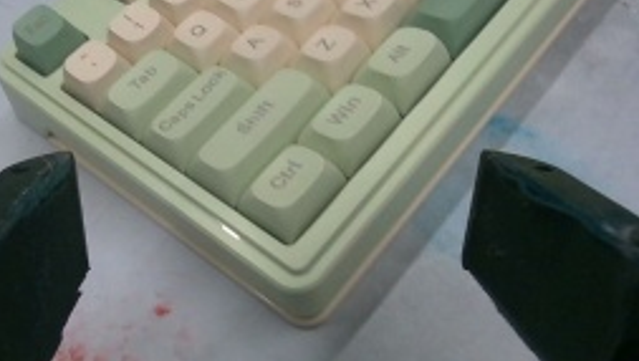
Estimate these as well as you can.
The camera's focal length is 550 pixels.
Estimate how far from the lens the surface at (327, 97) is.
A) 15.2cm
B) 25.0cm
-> A
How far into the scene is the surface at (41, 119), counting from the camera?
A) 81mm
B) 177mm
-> B
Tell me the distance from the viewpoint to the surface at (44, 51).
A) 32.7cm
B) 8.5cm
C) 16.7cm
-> C
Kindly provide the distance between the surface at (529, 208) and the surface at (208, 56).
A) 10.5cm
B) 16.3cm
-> A
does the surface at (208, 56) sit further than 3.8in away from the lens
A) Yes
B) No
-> A
